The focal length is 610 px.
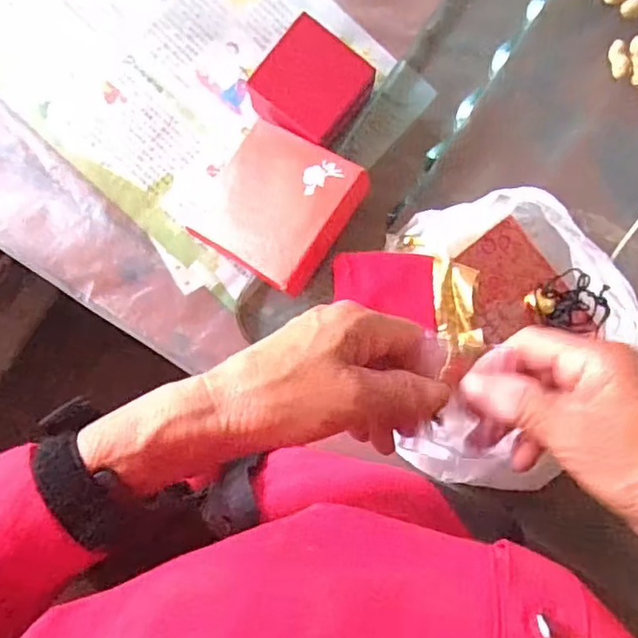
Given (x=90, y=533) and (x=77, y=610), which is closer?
(x=77, y=610)

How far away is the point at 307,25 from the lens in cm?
38.6

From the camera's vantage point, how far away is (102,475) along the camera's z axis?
9.83 inches

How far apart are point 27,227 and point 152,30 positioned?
0.540ft

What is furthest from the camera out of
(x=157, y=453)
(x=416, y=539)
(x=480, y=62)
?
(x=480, y=62)

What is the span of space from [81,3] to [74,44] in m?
0.030

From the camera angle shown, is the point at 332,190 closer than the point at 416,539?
No

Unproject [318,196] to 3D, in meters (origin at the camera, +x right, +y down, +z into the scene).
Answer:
(-0.001, -0.077, 0.382)

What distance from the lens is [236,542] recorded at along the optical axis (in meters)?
0.222

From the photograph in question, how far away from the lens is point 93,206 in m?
0.426

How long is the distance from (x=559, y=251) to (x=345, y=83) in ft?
0.579

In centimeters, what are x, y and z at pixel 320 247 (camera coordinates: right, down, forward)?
(0.1, -4.5, 38.4)

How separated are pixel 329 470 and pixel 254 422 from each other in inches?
5.55

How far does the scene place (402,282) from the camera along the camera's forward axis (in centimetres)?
37.0

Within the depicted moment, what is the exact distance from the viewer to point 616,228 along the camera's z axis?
429 mm

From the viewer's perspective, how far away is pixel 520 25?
1.390 feet

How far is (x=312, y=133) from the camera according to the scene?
0.386 m

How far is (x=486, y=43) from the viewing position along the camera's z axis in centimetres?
42.7

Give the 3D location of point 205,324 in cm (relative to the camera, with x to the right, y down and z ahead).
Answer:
(-7.9, 0.4, 42.5)

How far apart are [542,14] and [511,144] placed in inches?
3.48

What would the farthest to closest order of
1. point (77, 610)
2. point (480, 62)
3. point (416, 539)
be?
point (480, 62) → point (416, 539) → point (77, 610)

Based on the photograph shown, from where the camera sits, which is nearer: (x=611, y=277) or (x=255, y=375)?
(x=255, y=375)

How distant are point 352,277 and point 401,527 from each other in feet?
0.588
